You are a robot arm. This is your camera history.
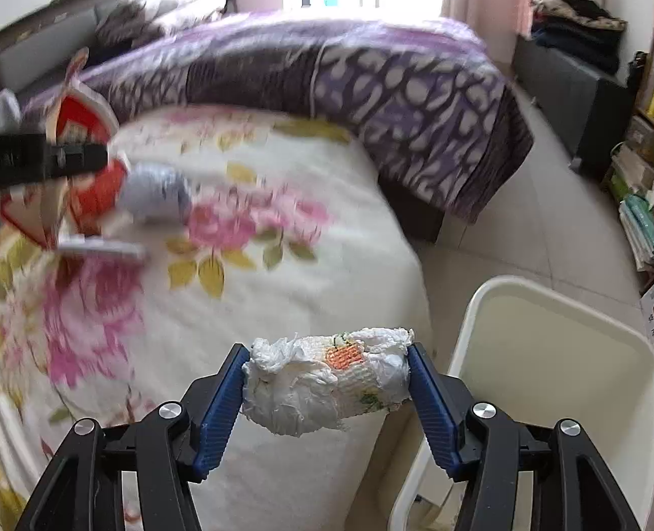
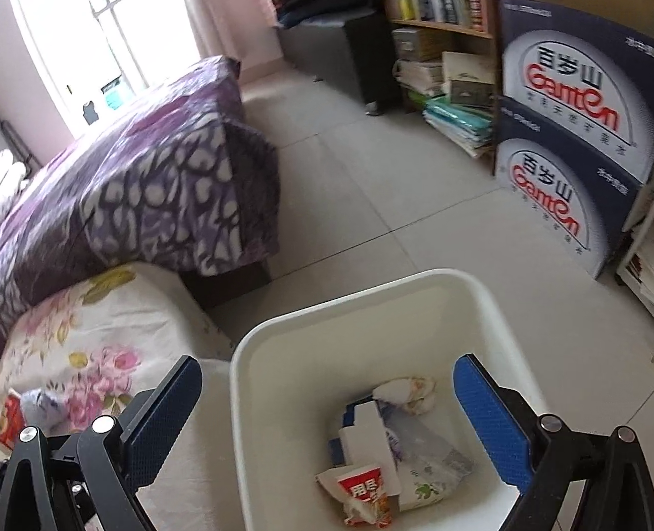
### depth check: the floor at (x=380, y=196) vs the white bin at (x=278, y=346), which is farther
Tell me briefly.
the floor

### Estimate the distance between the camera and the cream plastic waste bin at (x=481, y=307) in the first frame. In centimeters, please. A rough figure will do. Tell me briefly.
About 21 centimeters from the camera.

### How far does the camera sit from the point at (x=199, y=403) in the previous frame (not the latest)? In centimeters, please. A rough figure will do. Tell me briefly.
Roughly 8 centimeters from the viewpoint.

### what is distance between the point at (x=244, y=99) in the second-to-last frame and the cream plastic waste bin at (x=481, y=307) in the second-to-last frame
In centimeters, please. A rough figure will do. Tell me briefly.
47 centimeters

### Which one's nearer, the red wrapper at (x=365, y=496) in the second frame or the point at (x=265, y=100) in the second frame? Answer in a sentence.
It's the red wrapper at (x=365, y=496) in the second frame.

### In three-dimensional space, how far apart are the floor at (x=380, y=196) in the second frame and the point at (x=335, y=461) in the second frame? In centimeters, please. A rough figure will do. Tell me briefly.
Estimated: 60 centimeters.

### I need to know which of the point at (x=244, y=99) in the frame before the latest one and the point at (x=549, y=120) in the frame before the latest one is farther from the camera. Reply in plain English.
The point at (x=549, y=120) in the frame before the latest one.

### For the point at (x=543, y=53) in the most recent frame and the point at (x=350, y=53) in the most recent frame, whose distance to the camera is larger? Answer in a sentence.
The more distant is the point at (x=350, y=53) in the most recent frame.

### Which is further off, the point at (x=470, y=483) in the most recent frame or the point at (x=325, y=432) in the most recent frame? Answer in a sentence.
I'd go with the point at (x=325, y=432) in the most recent frame.

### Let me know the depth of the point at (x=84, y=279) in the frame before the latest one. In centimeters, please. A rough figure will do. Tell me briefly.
Approximately 23 centimeters.

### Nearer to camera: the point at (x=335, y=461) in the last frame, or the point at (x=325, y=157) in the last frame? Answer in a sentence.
The point at (x=335, y=461) in the last frame is closest.

